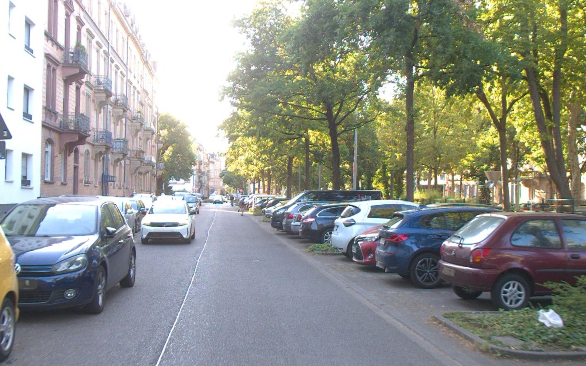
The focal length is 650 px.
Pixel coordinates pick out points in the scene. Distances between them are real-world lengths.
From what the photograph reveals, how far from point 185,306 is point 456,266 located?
4.11 meters

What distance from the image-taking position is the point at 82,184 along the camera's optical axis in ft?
139

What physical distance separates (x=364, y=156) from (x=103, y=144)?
28.3 meters

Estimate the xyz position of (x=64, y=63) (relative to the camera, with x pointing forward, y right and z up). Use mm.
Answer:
(36790, -13032, 6489)

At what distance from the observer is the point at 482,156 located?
164 ft

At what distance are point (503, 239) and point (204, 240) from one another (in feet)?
54.2

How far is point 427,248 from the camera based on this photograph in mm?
11865

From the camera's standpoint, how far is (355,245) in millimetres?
15418

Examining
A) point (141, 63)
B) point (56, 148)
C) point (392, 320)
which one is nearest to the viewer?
point (392, 320)

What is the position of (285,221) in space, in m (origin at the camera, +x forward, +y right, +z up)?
(27.71, -0.33, -1.57)

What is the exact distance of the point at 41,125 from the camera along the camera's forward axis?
3200 cm

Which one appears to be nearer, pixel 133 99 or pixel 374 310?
pixel 374 310

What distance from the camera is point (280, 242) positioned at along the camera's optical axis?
24790 millimetres

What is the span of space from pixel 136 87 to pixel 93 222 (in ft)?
197

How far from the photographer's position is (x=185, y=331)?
7423 millimetres

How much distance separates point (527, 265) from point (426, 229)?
2.85 metres

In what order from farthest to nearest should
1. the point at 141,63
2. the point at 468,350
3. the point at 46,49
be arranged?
the point at 141,63 > the point at 46,49 > the point at 468,350

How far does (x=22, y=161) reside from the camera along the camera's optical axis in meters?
29.2

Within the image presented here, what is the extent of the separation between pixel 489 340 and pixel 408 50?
14707 millimetres

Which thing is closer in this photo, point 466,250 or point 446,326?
point 446,326

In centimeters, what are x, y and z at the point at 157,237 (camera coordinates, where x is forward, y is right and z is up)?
(2171, -456, -175)

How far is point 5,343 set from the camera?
586cm

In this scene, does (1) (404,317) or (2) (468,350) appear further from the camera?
(1) (404,317)
